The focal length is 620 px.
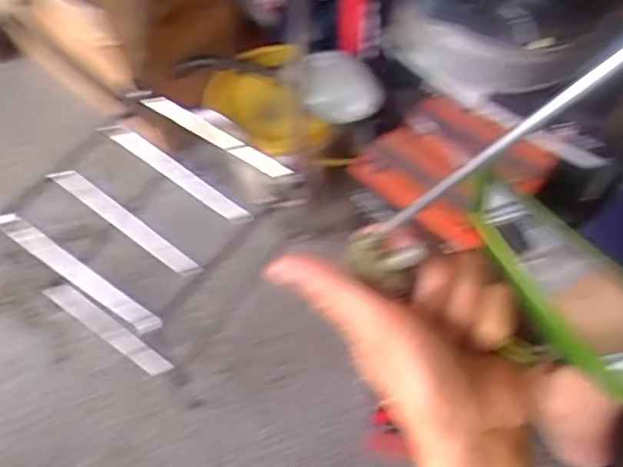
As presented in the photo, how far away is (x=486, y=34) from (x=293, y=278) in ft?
1.619

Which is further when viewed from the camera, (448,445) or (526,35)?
(526,35)

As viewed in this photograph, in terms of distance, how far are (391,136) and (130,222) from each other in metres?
0.336

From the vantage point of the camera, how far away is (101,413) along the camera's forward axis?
790 millimetres

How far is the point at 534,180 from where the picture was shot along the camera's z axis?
730mm

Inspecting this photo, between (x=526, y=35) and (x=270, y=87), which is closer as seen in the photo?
(x=526, y=35)

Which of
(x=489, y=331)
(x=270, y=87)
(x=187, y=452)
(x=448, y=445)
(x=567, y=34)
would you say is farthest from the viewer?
(x=270, y=87)

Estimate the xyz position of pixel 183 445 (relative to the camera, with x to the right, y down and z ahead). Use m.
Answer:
(-0.158, 0.263, 0.764)

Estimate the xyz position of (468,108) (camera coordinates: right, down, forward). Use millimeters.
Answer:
(205, -164, 807)

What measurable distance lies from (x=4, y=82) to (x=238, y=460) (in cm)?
75.0

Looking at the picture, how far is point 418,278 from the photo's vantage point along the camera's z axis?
11.72 inches

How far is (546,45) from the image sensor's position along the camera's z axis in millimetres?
668

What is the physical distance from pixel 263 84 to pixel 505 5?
1.086ft

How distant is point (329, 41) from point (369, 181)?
0.664 ft

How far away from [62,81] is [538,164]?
2.365 ft

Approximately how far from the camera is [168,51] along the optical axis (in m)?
0.902

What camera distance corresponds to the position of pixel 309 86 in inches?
32.45

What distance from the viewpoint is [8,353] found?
32.99 inches

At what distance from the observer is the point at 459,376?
0.270 metres

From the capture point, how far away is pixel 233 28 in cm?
97.1

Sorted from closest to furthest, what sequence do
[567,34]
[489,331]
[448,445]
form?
1. [448,445]
2. [489,331]
3. [567,34]

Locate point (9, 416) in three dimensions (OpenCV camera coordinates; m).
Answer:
(-0.389, 0.236, 0.794)

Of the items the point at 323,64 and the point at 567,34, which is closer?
the point at 567,34
